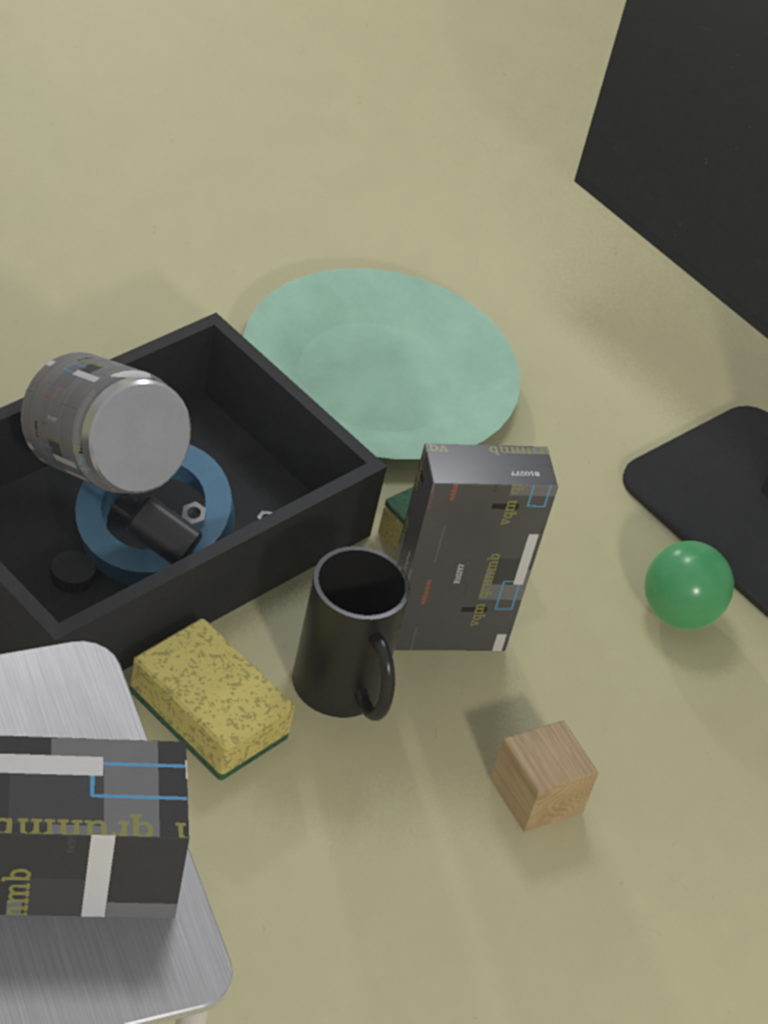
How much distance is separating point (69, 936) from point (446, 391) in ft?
2.308

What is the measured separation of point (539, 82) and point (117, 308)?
561 millimetres

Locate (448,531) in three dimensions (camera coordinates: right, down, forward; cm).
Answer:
(4.4, 1.3, 148.0)

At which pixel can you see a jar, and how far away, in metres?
[105,423], 1.467 metres

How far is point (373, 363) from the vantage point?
1775 millimetres

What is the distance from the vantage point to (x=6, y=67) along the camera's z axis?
1.980 meters

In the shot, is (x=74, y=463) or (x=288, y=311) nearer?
(x=74, y=463)

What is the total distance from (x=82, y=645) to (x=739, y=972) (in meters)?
0.483

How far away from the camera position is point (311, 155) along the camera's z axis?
1.965 metres

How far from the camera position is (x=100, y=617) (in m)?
1.444

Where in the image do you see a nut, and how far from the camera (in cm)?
(197, 510), 155.2 cm

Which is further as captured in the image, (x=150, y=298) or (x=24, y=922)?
(x=150, y=298)

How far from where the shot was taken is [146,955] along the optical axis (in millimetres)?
1188

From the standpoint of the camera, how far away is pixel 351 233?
1896mm

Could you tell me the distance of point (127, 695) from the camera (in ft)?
4.303

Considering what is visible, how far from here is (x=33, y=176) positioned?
1.876 m

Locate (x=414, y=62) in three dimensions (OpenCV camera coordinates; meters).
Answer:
(0.030, -0.436, 2.098)

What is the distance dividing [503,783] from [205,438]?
38.5 cm

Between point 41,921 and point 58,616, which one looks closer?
point 41,921
